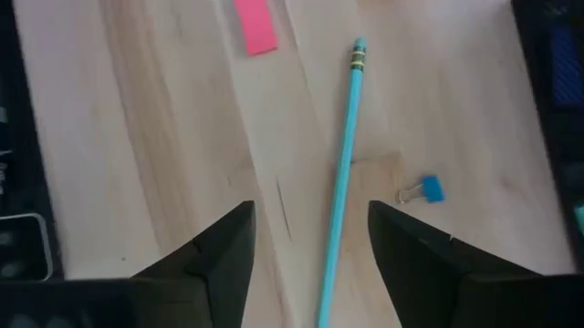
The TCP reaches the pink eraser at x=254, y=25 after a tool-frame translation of 35 millimeters to the left, 72 millimeters up and 118 millimeters forward.
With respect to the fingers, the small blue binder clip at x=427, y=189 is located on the right.
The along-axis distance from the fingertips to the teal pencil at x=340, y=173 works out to 71 millimeters.
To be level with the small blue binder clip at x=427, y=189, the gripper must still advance 61 millimeters.
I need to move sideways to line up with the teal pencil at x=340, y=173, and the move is 19 millimeters to the right.
